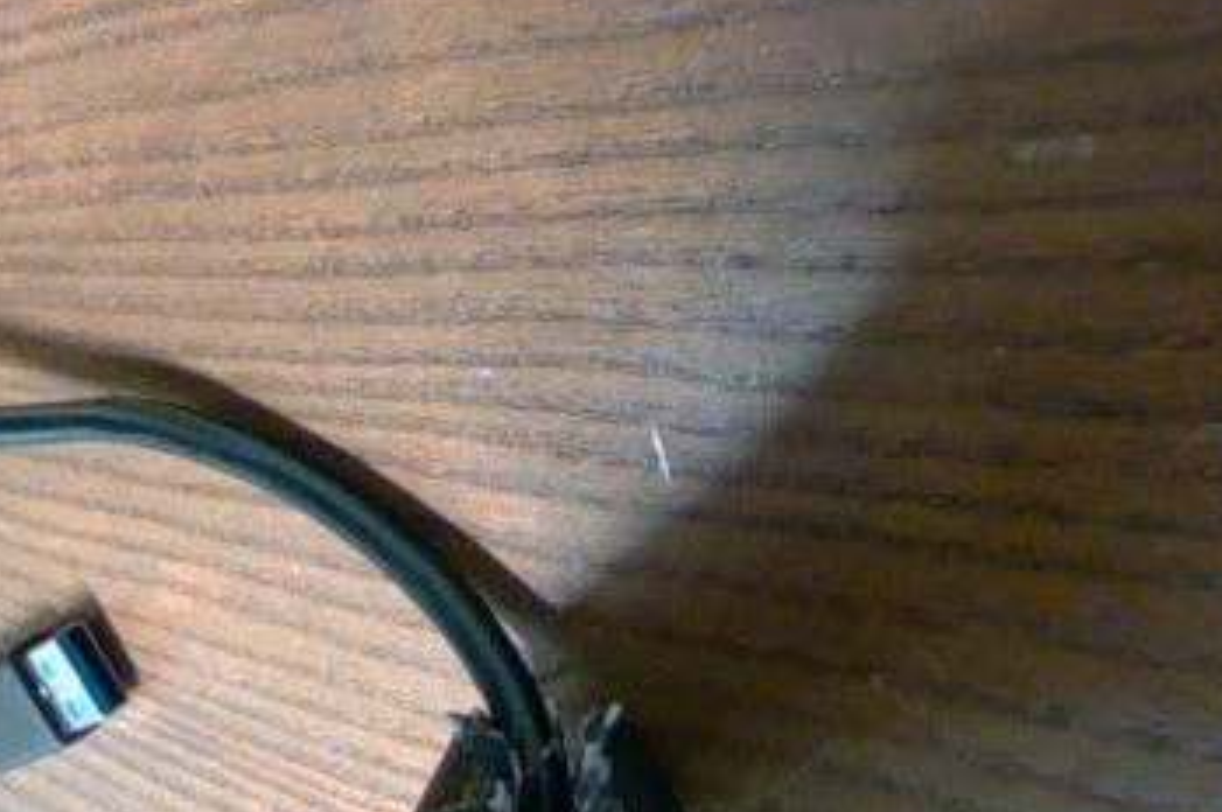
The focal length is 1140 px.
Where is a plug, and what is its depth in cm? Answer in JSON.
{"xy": [47, 691], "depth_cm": 14.5}
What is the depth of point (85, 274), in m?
0.120
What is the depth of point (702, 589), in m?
0.085
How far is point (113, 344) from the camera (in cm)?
12.1
